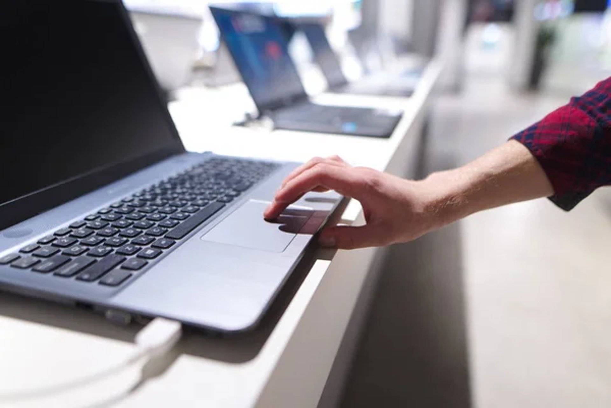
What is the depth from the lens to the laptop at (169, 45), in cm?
128.0
